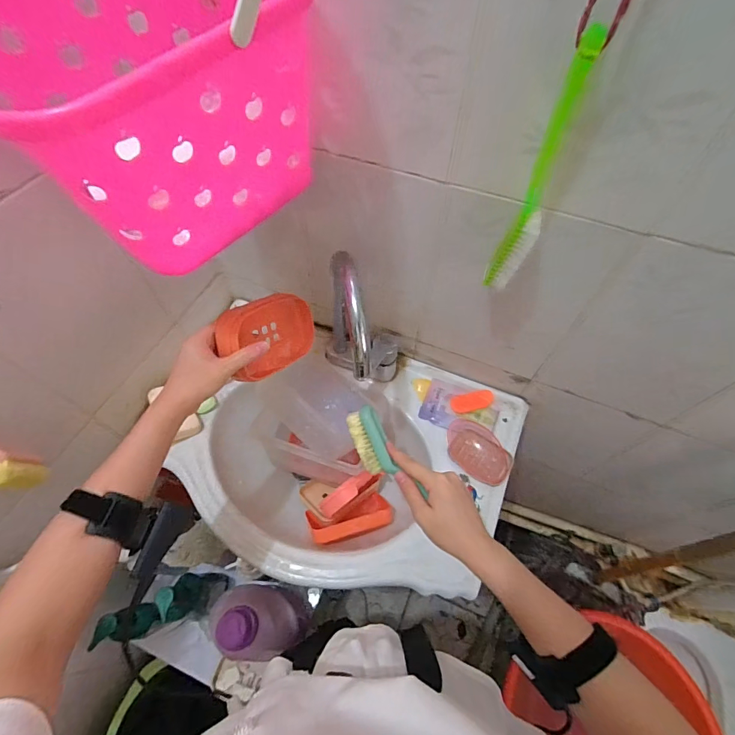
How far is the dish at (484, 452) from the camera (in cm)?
62.2
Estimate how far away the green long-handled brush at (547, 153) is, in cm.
34.9
